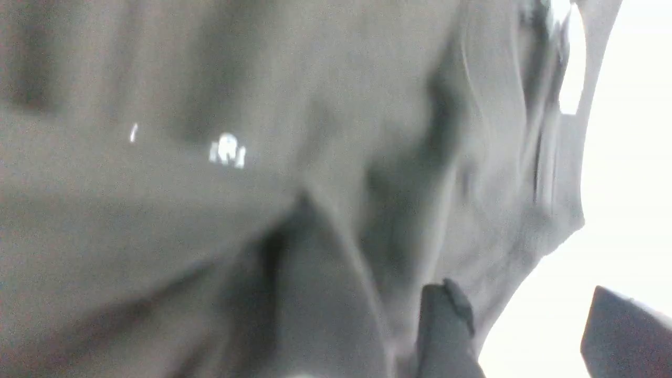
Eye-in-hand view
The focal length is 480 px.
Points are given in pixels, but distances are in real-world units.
The straight-line distance between the spot at pixel [339, 162] and the spot at pixel [220, 230] is 6 cm.
The distance from the camera to the spot at pixel [177, 131] comes out to 16 cm.
The camera is separated from the spot at pixel [233, 67] by 17 cm.
From the spot at pixel [177, 131] to the spot at pixel [233, 67] it is 3 cm.
